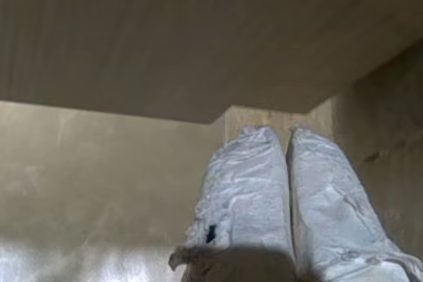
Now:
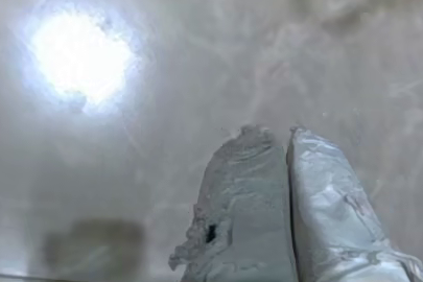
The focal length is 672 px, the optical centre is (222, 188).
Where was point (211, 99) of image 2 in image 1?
out of view
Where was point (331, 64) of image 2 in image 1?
out of view
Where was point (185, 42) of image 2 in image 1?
out of view
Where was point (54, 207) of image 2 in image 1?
out of view
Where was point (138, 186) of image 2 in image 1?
out of view
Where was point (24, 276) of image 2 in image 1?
out of view
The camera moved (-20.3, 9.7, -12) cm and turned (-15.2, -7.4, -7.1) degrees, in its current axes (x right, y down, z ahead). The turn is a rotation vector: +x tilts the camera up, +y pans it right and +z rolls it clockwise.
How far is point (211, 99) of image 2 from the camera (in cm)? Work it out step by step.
In image 1: out of view, so can't triangulate
Depth ≈ 65.9 cm
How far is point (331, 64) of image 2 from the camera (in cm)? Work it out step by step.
In image 1: out of view, so can't triangulate
Depth ≈ 68.1 cm
